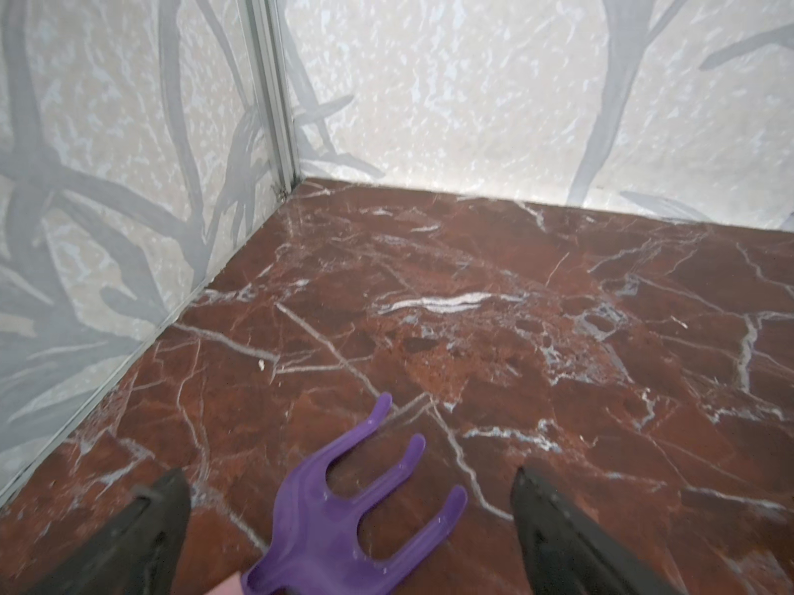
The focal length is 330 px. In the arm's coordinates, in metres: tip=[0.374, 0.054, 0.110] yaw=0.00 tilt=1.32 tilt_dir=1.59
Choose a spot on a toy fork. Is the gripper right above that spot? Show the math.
Toy fork: pixel (313, 561)
Spot straight below the gripper: (358, 575)
Offset right in the image ≈ -0.021 m
Offset up in the image ≈ 0.005 m
Image right, in the arm's axes = (cos(yaw), sin(yaw)) = (cos(0.00), sin(0.00)) = (1.000, 0.000)
Image up, in the arm's axes = (-sin(yaw), cos(yaw)) = (0.000, 1.000)
Move = offset right * image right + offset up * image up = -0.021 * (1.000, 0.000) + 0.005 * (0.000, 1.000) = (-0.021, 0.005) m
New position = tip + move = (0.374, 0.054) + (-0.021, 0.005) = (0.353, 0.059) m
Distance to move = sqrt((-0.021)^2 + 0.005^2) = 0.022 m
Lined up (within 0.02 m)? 0.022 >= 0.02, so no
